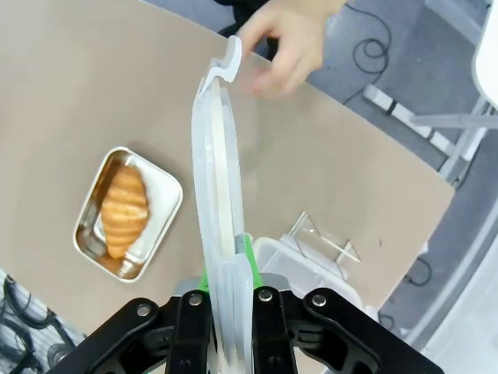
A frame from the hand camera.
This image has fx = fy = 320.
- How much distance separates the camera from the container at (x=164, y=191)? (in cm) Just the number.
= 47.4
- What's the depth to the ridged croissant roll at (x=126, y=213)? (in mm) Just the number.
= 448
